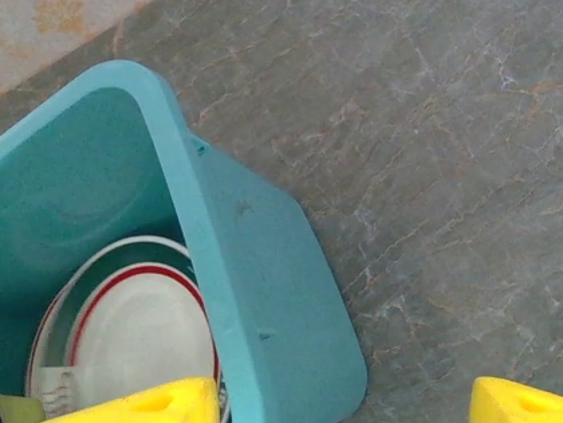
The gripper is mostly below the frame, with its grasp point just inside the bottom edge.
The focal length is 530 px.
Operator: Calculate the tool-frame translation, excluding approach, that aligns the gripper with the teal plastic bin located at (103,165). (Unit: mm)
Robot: 148 millimetres to the left, 46 millimetres down.
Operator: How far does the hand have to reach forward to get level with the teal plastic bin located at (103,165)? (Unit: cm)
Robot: 23.1 centimetres.
